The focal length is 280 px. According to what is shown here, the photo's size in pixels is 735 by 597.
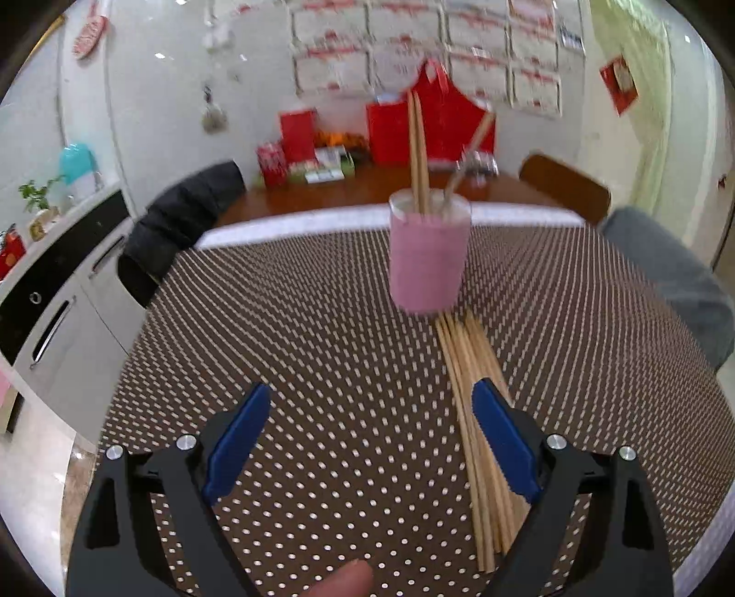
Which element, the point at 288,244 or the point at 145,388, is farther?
the point at 288,244

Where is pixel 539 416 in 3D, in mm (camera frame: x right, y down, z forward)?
(148, 96, 202)

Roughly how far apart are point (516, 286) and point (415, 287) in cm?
15.2

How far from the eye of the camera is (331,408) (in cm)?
22.4

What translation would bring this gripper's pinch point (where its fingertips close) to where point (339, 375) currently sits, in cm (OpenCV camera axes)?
(-2.7, 2.7, 12.1)

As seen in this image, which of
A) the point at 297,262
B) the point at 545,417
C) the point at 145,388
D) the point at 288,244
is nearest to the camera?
the point at 545,417

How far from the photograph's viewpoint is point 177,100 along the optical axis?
0.658 metres

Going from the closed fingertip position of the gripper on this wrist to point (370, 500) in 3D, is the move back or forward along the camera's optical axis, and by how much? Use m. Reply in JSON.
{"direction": "forward", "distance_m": 0.036}

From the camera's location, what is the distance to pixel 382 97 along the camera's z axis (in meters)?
0.801

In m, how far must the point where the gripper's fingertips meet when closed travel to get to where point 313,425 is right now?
0.113

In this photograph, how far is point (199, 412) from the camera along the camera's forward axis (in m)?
0.217

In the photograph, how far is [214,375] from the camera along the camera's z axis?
0.810 ft

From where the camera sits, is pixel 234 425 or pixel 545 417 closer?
pixel 234 425

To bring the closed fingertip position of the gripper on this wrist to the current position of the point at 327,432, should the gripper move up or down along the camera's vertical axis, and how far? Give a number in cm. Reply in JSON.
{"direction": "down", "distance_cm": 6.6}

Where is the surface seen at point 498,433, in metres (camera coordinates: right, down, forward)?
(0.045, 0.044, 0.084)

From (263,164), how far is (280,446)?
0.672m

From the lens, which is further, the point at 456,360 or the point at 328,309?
the point at 328,309

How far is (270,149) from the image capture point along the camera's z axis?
0.627 meters

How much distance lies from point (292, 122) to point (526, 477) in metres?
0.942

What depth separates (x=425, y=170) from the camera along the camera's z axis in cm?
27.8

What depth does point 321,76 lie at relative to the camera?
725 millimetres

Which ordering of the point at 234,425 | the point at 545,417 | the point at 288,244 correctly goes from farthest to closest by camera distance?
the point at 288,244 > the point at 545,417 > the point at 234,425

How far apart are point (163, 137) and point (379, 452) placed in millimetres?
1258

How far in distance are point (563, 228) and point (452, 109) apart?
19.90 inches

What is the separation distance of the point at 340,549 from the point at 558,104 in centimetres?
150.0

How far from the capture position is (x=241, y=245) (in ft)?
1.442

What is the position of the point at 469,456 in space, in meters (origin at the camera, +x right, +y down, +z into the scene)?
(0.076, 0.114, 0.185)
